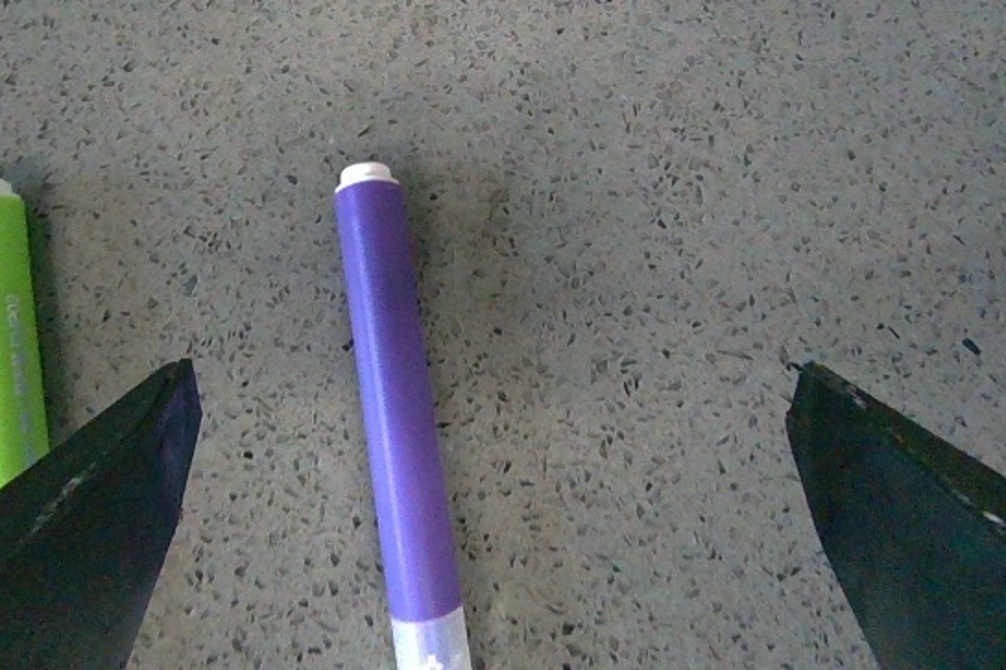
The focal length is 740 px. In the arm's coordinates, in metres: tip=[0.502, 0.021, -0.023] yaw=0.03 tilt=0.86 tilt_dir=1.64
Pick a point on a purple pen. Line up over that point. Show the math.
Purple pen: pixel (371, 207)
Where the gripper would land: (469, 433)
Offset right in the picture ~ -0.022 m
Offset up in the picture ~ 0.047 m
Picture right, in the arm's axes = (cos(yaw), sin(yaw)) = (cos(0.03), sin(0.03)) = (1.000, 0.030)
Picture up, in the arm's axes = (-sin(yaw), cos(yaw)) = (-0.030, 1.000)
Move = offset right * picture right + offset up * picture up = -0.022 * (1.000, 0.030) + 0.047 * (-0.030, 1.000) = (-0.023, 0.046) m
Goal = tip + move = (0.502, 0.021) + (-0.023, 0.046) = (0.479, 0.067) m
Length of the move = sqrt((-0.023)**2 + 0.046**2) = 0.051 m
Already lined up (within 0.02 m)? 0.051 >= 0.02, so no
